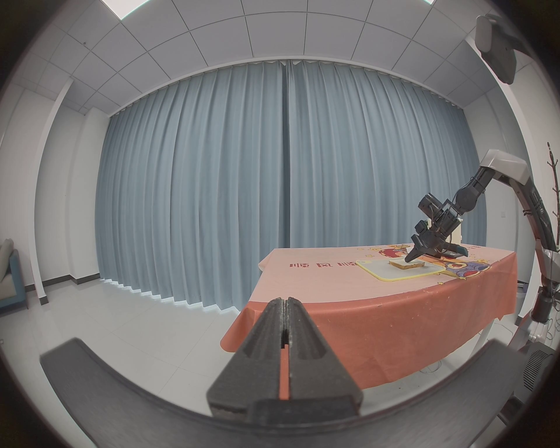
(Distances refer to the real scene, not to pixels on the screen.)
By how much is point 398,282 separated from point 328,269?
0.686ft

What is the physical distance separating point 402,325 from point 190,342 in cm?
133.3

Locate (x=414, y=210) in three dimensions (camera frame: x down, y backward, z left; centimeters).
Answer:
(-12.8, -124.9, -140.9)

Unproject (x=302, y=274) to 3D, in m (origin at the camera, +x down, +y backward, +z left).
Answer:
(0.148, -0.420, -0.067)

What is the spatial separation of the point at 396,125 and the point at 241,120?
1677 millimetres

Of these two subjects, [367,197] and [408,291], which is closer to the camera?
[408,291]

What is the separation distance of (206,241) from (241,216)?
442 mm

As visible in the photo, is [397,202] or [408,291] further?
[397,202]

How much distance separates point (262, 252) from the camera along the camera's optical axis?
132.6cm

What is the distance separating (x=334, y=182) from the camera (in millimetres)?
1289

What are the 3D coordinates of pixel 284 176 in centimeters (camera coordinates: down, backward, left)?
(-40.6, -131.1, -4.8)

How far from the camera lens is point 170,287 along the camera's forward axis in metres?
1.405

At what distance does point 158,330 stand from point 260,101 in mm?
2345

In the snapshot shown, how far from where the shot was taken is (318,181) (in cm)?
128.6

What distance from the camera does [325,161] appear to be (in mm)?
1296

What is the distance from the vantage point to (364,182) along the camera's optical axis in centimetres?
128.0

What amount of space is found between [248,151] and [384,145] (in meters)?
1.373

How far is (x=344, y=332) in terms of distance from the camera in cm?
21.0

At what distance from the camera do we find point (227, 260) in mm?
1389

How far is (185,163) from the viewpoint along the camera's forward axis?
52.69 inches

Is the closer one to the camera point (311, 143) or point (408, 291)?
point (408, 291)
